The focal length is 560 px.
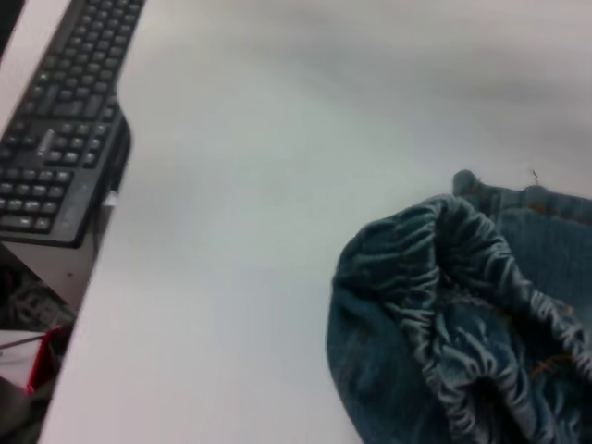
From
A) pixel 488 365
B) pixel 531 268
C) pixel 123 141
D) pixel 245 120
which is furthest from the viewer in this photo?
pixel 123 141

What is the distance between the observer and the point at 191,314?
12.03 inches

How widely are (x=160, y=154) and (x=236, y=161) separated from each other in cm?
5.1

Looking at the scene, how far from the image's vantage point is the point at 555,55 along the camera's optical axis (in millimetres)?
381

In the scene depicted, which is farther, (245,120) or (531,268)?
(245,120)

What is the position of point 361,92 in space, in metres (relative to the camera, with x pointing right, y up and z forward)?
(0.040, 0.089, 0.378)

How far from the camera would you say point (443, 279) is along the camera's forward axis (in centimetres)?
28.8

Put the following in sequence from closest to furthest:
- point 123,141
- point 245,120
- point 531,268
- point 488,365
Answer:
1. point 488,365
2. point 531,268
3. point 245,120
4. point 123,141

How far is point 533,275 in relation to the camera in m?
0.300

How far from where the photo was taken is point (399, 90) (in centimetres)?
37.6

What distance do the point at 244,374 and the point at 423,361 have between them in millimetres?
90

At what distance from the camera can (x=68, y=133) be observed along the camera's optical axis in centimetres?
61.4

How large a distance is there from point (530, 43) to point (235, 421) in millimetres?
311

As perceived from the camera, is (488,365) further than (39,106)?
No

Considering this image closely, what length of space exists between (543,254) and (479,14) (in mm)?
197

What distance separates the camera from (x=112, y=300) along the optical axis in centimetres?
31.4

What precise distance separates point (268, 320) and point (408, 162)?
0.131 m

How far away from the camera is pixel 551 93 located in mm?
364

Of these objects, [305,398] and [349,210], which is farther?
[349,210]

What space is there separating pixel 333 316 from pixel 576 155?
177 mm

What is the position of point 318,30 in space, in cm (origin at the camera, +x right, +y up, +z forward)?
(1.2, 14.2, 41.2)

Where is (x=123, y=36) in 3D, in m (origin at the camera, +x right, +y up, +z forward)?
(-0.216, 0.227, 0.685)

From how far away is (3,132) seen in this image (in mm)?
629
